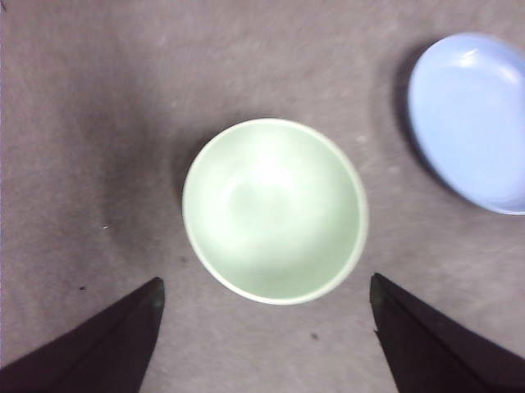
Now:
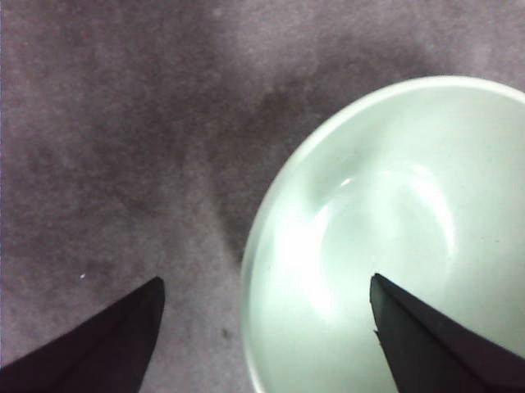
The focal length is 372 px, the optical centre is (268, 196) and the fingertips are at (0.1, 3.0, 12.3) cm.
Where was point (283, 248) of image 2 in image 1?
[207, 202]
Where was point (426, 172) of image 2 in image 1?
[279, 168]
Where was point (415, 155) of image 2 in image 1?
[270, 159]
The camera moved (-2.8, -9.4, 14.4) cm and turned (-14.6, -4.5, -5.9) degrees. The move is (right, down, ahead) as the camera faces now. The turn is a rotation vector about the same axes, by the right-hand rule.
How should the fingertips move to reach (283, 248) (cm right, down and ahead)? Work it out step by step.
In image 1: (207, 202)
Lens distortion: small
With the camera's turn undone = (207, 202) rotated by (14.6, 4.5, 5.9) degrees = (240, 101)
Parallax in y = 101 - 248 = -147 px
Pixels from centre = 101 - 196 = -95 px
Depth = (focal length × move down - pixels from centre × move ahead) / parallax = (372 × (-9.4) - (-95) × 14.4) / (-147) = (-3496.8 - (-1368)) / (-147) = -2128.8 / (-147) = 14.5 cm
Right of the camera = (x - centre x) × depth / focal length = (283 - 268) × 14.5 / 372 = 0.6 cm
Down from the camera = (y - centre y) × depth / focal length = (248 - 196) × 14.5 / 372 = 2.0 cm
Offset = (right, down, depth) - fingertips = (0.6, 2.0, 14.5) - (0.1, 3.0, 12.3) = (0.5, -1.0, 2.2) cm
Would the fingertips close on that exact spot? no
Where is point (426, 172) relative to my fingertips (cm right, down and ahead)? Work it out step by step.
In image 1: (279, 168)
Lens distortion: small
With the camera's turn undone = (279, 168) rotated by (14.6, 4.5, 5.9) degrees = (318, 71)
Parallax in x = 318 - 426 = -108 px
Pixels from centre = 318 - 268 = 50 px
Depth = (focal length × move right - pixels from centre × move ahead) / parallax = (372 × (-2.8) - 50 × 14.4) / (-108) = (-1041.6 - 720) / (-108) = -1761.6 / (-108) = 16.3 cm
Right of the camera = (x - centre x) × depth / focal length = (426 - 268) × 16.3 / 372 = 6.9 cm
Down from the camera = (y - centre y) × depth / focal length = (172 - 196) × 16.3 / 372 = -1.1 cm
Offset = (right, down, depth) - fingertips = (6.9, -1.1, 16.3) - (0.1, 3.0, 12.3) = (6.8, -4.1, 4.0) cm
Would the fingertips close on that exact spot? no
